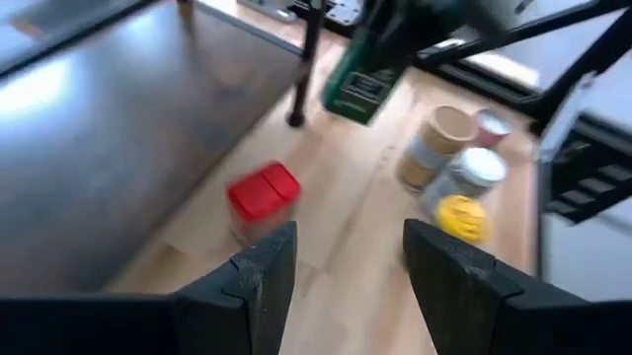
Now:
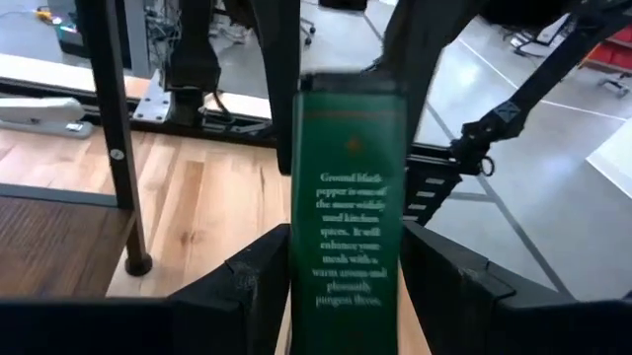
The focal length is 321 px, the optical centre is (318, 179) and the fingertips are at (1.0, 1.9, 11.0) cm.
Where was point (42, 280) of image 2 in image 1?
[245, 77]
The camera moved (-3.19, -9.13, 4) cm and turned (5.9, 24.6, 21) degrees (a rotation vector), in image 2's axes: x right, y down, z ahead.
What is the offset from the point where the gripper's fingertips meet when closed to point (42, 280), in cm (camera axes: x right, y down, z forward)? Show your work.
Match in image 1: (245, 77)
Lens distortion: small
Without the rotation = (245, 77) rotated by (-5.9, -24.6, -21) degrees = (44, 160)
Parallax in y = 160 - 280 = -120 px
Pixels from centre = 160 - 179 = -19 px
Depth = (focal length · move down - pixels from centre · move ahead) / parallax = (321 · (-9.13) - (-19) · 4) / (-120) = (-2930.73 - (-76)) / (-120) = -2854.73 / (-120) = 23.8 cm
Right of the camera ≈ -20.7 cm
Down from the camera ≈ 7.6 cm
From the fingertips = (right, down, depth) - fingertips = (-20.7, 7.6, 23.8) - (1.0, 1.9, 11.0) = (-21.7, 5.7, 12.8) cm
Would closing now pinch that exact spot? no
